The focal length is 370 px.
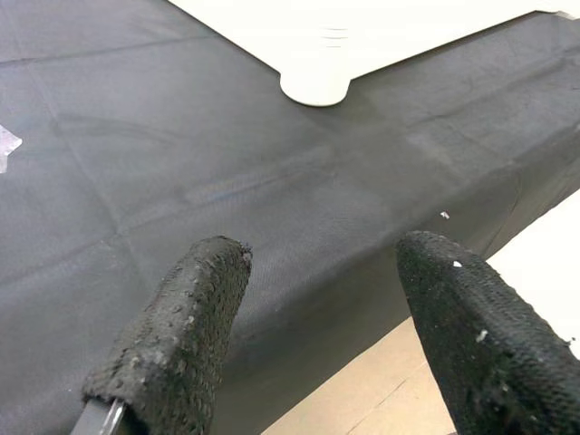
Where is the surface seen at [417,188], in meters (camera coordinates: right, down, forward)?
(0.086, -0.019, 0.257)

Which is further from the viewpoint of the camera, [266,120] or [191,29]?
[191,29]

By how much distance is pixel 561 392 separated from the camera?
0.055 meters

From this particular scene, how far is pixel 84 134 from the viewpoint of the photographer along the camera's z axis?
0.814 ft

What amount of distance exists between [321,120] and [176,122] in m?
0.109

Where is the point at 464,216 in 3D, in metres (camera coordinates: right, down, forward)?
(0.124, 0.000, 0.268)

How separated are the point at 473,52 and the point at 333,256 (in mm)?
343

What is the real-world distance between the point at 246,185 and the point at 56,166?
0.381 ft

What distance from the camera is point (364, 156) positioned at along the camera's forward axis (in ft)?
0.888

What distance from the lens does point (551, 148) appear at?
32.0cm

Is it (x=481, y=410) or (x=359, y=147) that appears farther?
(x=359, y=147)

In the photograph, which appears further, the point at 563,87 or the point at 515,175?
the point at 563,87

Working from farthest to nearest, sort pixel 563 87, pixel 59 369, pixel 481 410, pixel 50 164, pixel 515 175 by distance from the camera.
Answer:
1. pixel 563 87
2. pixel 515 175
3. pixel 50 164
4. pixel 59 369
5. pixel 481 410

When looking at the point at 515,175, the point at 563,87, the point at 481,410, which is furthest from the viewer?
the point at 563,87

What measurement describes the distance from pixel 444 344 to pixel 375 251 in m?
0.146

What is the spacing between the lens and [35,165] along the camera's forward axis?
223 mm

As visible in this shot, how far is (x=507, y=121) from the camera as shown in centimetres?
33.0

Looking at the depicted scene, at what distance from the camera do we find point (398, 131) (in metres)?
0.295

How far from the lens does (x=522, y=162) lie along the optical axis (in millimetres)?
300

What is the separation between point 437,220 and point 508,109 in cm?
17.5

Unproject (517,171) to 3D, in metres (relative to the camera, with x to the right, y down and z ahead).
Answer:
(0.179, -0.036, 0.295)

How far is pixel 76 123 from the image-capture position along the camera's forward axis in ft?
0.833

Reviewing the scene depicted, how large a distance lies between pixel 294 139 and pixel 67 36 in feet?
0.772
